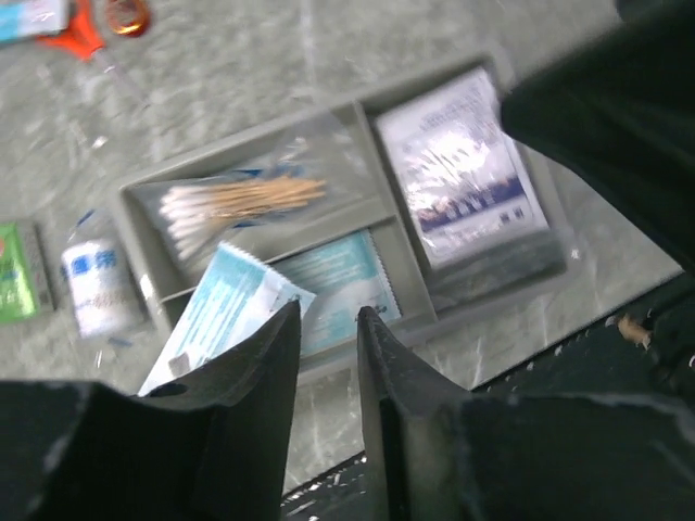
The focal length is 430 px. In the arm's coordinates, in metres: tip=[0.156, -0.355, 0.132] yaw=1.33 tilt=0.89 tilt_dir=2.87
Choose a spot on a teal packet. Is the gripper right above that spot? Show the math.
Teal packet: at (337, 278)
Going straight down, the gripper lands at: (329, 292)
Offset right in the picture ≈ 0.005 m
Offset up in the picture ≈ 0.009 m
Picture right, in the arm's axes = (cos(yaw), sin(yaw)) = (cos(1.33), sin(1.33)) = (0.238, 0.971)
Picture up, in the arm's axes = (-sin(yaw), cos(yaw)) = (-0.971, 0.238)
Move = offset right * picture right + offset up * picture up = 0.005 * (0.238, 0.971) + 0.009 * (-0.971, 0.238) = (-0.008, 0.007) m
Target = tip + move = (0.156, -0.355) + (-0.008, 0.007) = (0.148, -0.348) m
Length of the move = sqrt((-0.008)^2 + 0.007^2) = 0.011 m
Lined up (within 0.02 m)? 0.011 < 0.02, so yes
